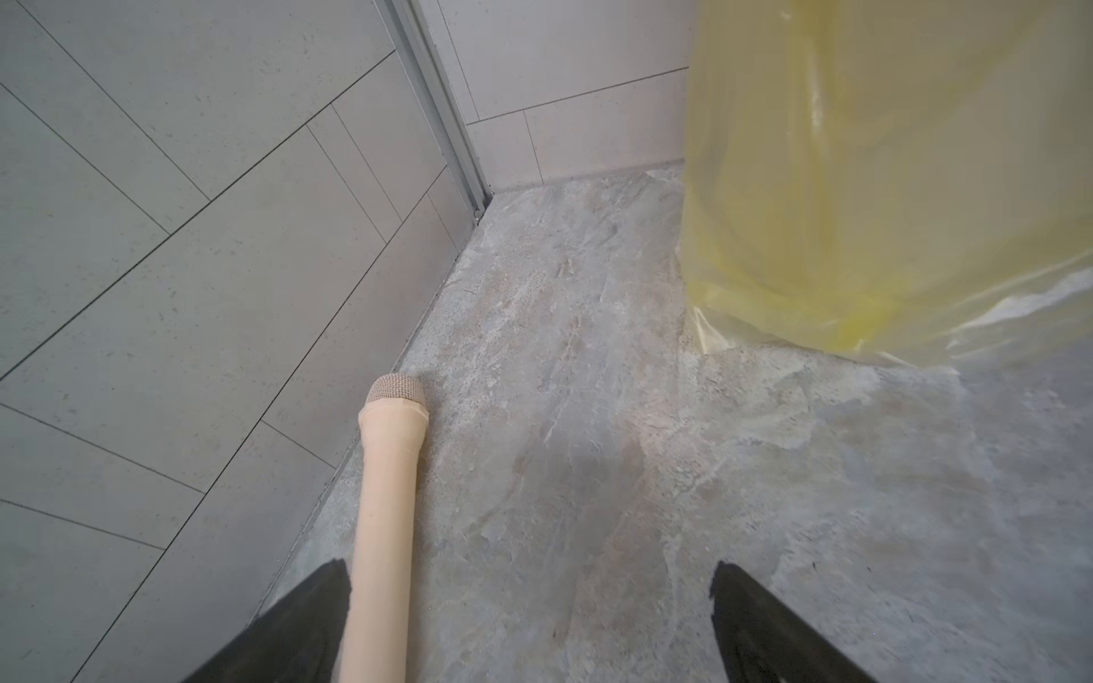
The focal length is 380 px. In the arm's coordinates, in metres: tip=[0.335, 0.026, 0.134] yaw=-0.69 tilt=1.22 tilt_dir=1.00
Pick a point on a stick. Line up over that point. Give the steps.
Stick: pixel (385, 533)
Spot straight below the gripper: (606, 657)
Offset right in the picture: about -0.119 m
Offset up in the picture: about 0.060 m
Picture right, in the arm's axes = (cos(yaw), sin(yaw)) = (cos(-0.69), sin(-0.69)) = (0.771, -0.637)
Picture up, in the arm's axes = (-sin(yaw), cos(yaw)) = (0.637, 0.771)
Move = offset right * picture right + offset up * picture up = -0.119 * (0.771, -0.637) + 0.060 * (0.637, 0.771) = (-0.054, 0.122) m
New position = tip + move = (0.335, 0.026) + (-0.054, 0.122) = (0.281, 0.148) m
Distance to move = sqrt((-0.054)^2 + 0.122^2) = 0.133 m
Lined up to begin with (within 0.02 m)? 0.133 >= 0.02, so no
